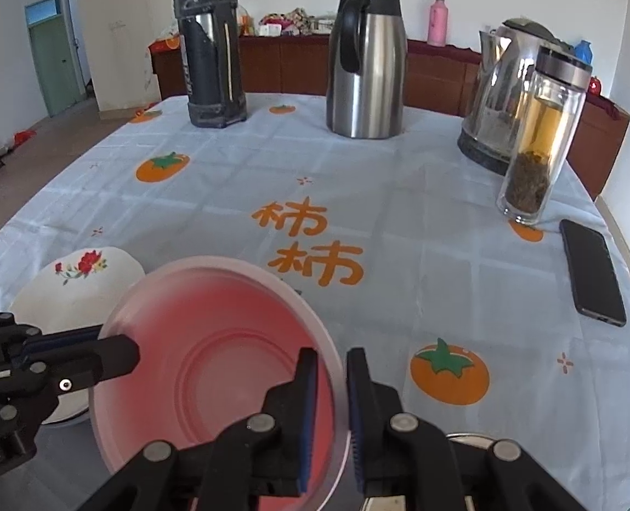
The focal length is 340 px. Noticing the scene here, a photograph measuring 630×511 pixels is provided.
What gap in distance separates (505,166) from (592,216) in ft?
0.534

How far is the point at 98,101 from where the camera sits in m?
3.200

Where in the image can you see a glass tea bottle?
(540, 135)

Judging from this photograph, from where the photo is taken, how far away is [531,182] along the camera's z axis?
331 millimetres

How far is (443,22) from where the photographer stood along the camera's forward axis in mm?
1718

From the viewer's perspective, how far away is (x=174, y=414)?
14.4cm

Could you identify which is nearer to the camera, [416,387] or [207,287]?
[207,287]

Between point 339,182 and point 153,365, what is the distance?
12.87 inches

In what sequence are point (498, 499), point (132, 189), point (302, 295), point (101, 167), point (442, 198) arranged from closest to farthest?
1. point (498, 499)
2. point (302, 295)
3. point (442, 198)
4. point (132, 189)
5. point (101, 167)

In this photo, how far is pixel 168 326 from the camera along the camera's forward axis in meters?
0.144

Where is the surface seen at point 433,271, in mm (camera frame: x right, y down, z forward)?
(112, 15, 302)

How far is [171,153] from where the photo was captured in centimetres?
50.8

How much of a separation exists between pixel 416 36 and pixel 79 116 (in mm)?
4470

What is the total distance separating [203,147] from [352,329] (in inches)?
16.09

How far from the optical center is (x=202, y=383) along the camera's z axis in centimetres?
15.3

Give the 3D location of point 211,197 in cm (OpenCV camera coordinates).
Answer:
(-12.8, -7.3, 40.2)

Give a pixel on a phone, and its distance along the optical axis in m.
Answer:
(591,272), 0.288 m

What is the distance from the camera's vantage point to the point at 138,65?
106.72 inches

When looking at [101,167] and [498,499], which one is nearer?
[498,499]
